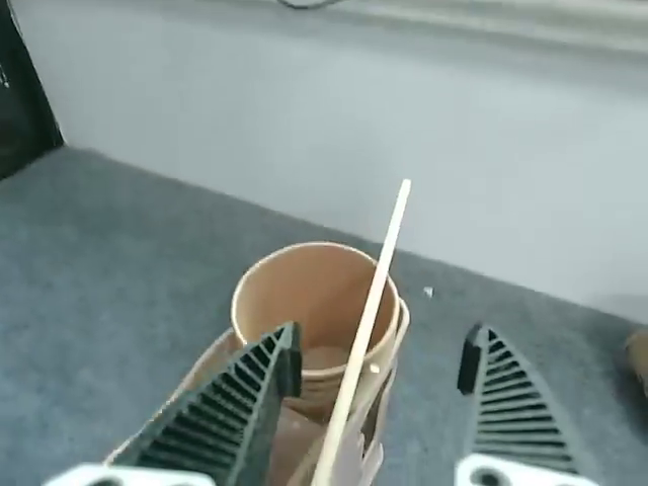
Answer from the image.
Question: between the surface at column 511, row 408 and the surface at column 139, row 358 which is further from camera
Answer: surface at column 139, row 358

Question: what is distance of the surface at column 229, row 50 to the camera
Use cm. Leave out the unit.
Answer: 46.9

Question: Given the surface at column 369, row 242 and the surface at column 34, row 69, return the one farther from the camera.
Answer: surface at column 34, row 69

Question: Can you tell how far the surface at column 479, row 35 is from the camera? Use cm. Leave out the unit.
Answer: 34.9

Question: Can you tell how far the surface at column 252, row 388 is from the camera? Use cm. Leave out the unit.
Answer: 10.3

